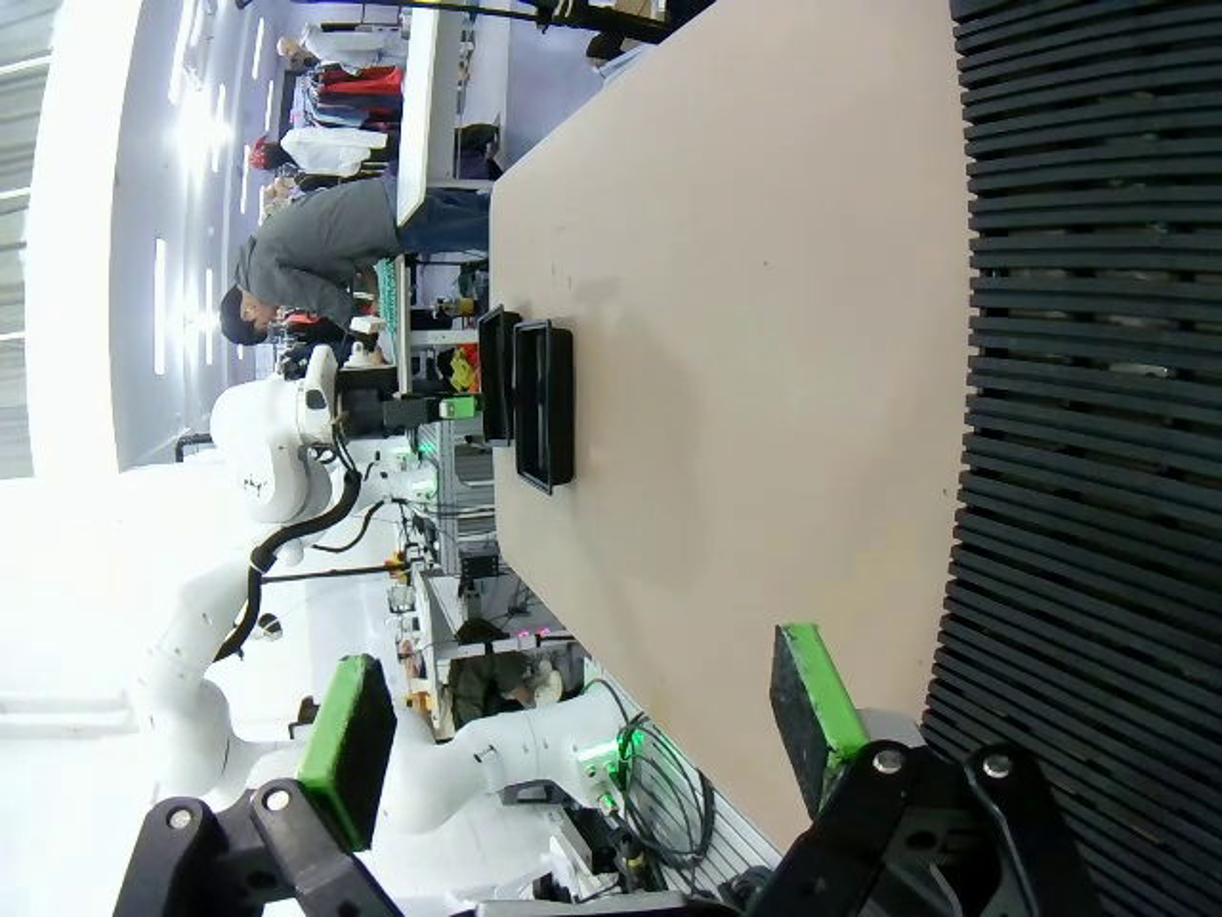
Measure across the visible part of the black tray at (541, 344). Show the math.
Physical span ≈ 19.0 cm
Edges: (544, 321), (544, 490)
Apparent span = 490 - 321 = 169 px
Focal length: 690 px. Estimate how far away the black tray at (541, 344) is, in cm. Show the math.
Depth = focal length * physical span / apparent span = 690 * 19.0 / 169 = 77.6 cm
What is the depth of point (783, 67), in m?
0.364
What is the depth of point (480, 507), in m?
2.727
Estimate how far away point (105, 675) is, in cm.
351.9
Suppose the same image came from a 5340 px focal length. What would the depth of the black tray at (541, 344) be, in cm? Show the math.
Depth = focal length * physical span / apparent span = 5340 * 19.0 / 169 = 600.4 cm
